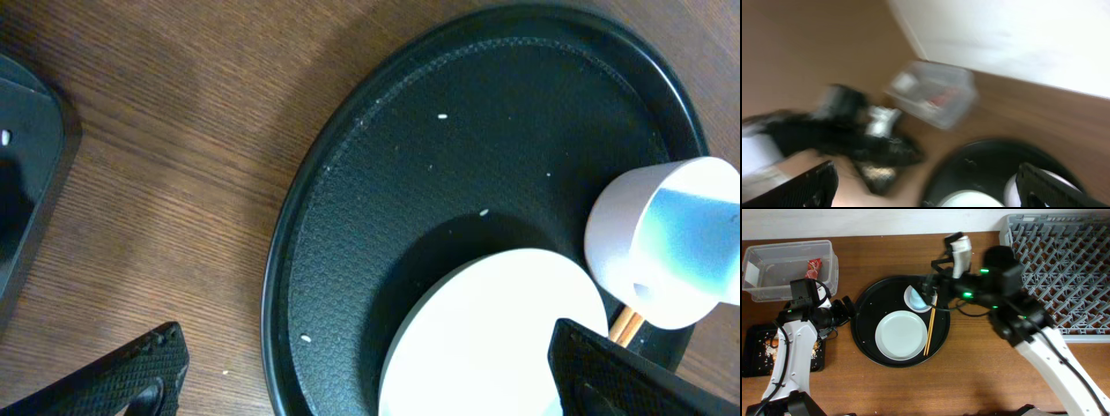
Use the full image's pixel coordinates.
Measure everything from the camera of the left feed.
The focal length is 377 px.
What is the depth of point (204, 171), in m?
0.191
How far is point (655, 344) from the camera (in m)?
0.329
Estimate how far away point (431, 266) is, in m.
0.243
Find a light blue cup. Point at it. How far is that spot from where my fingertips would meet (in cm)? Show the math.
Where the fingertips would meet: at (367, 341), depth ≈ 9.5 cm
Light blue cup: at (678, 231), depth ≈ 23.0 cm
Ahead = object depth - fingertip depth = 23.0 - 9.5 = 13.5 cm
Right of the fingertips ≈ 19.2 cm
Down from the fingertips ≈ -2.0 cm
Straight-line distance = √(ahead² + right² + down²) = √(13.5² + 19.2² + (-2.0)²) = 23.6 cm
